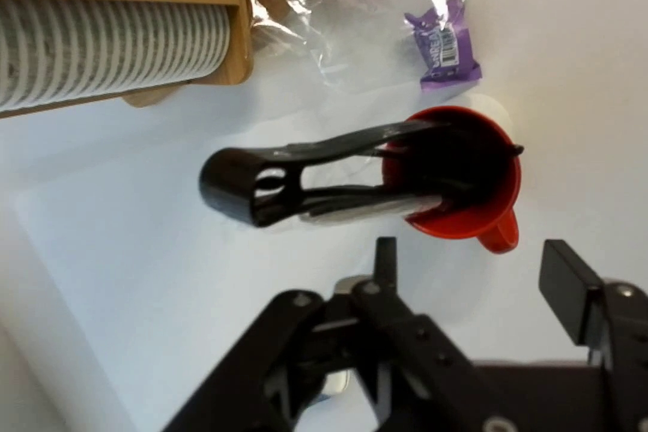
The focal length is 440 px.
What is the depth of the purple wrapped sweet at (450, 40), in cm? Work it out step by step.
Real size ≈ 4.0 cm
Opposite edges: (418, 48), (470, 36)
Size in pixels = sqrt((470 - 418)^2 + (48 - 36)^2) = 53 px
Distance from the camera = focal length * real size / size in pixels = 440 * 4.0 / 53 = 33.2 cm
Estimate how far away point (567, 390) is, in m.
0.089
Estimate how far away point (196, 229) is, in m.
0.503
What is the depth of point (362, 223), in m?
0.436
